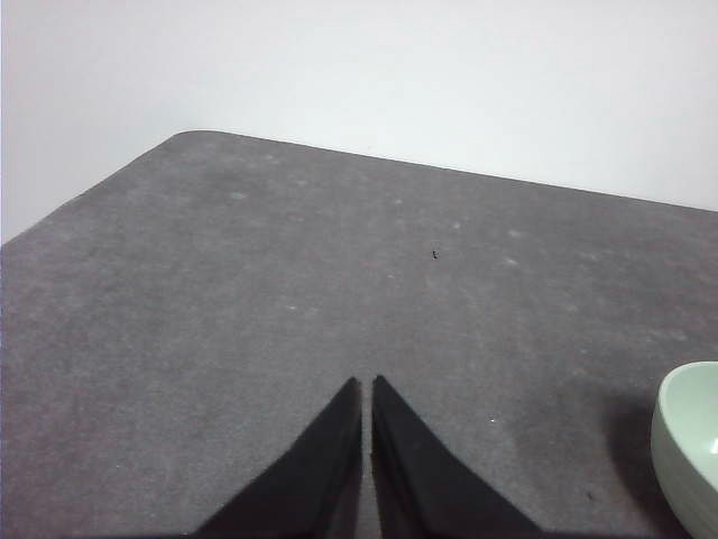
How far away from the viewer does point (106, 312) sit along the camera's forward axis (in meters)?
0.344

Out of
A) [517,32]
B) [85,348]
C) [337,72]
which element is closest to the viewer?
[85,348]

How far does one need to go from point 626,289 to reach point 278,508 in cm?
48.9

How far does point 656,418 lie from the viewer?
0.852 feet

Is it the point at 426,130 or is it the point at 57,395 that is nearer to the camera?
the point at 57,395

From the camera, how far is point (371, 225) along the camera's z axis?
530mm

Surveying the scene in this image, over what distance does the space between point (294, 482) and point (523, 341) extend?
33.5 centimetres

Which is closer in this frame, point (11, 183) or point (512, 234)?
point (512, 234)

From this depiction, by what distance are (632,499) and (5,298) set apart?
1.325 feet

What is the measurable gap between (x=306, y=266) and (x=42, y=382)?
210 mm

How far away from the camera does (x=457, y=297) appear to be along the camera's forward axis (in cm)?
42.9

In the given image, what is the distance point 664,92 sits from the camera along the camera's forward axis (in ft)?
2.166

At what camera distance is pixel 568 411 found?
1.068 ft

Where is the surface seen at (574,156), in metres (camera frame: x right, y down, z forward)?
(0.290, -0.159, 0.717)

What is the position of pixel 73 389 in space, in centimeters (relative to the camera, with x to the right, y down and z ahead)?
(-16.3, 6.6, 28.4)

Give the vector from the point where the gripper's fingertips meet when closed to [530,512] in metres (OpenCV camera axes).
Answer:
(0.080, 0.092, 0.134)

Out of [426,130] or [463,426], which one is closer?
[463,426]

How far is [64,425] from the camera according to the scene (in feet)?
0.859

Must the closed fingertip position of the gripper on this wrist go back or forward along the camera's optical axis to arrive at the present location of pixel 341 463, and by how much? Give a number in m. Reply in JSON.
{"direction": "back", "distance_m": 0.037}

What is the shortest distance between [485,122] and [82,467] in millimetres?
619

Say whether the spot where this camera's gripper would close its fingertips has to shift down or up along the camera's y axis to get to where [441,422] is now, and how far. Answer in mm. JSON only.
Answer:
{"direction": "down", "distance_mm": 60}

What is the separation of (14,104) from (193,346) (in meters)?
0.599

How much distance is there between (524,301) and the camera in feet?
1.437

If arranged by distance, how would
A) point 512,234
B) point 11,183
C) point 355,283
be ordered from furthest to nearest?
point 11,183 > point 512,234 > point 355,283

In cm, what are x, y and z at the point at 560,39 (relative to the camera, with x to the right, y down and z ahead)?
(23.9, -28.6, 63.6)

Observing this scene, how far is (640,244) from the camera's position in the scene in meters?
0.588

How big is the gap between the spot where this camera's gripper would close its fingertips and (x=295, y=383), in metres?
0.198
